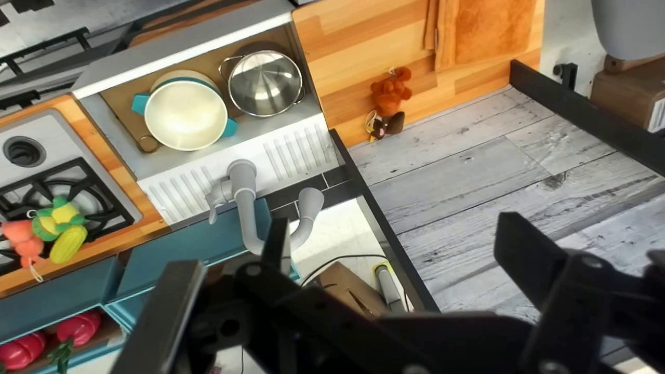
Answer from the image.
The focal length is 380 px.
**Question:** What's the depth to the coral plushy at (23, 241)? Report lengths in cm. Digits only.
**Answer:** 58.0

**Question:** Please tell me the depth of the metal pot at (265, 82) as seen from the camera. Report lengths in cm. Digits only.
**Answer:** 64.0

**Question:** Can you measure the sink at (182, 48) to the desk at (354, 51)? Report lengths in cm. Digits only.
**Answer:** 25.5

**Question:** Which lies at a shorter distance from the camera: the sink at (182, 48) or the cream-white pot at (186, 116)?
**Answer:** sink

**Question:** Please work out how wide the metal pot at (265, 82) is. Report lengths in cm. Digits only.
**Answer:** 12.4

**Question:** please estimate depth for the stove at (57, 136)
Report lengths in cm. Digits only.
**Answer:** 53.4

